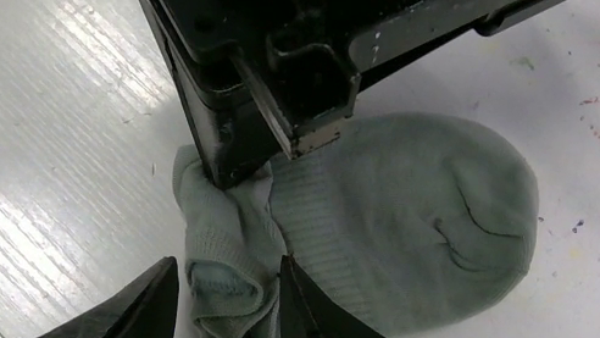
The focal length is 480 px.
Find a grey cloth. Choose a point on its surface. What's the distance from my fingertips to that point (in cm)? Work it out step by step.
Where the fingertips would meet: at (227, 272), depth ≈ 14.9 cm
Grey cloth: at (409, 217), depth ≈ 17.1 cm
Ahead = object depth − fingertip depth = 17.1 − 14.9 = 2.2 cm
Right of the fingertips ≈ 6.4 cm
Down from the fingertips ≈ -1.6 cm
Distance = √(ahead² + right² + down²) = √(2.2² + 6.4² + (-1.6)²) = 7.0 cm
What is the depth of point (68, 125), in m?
0.171
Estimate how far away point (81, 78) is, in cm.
17.3
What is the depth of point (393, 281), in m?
0.168
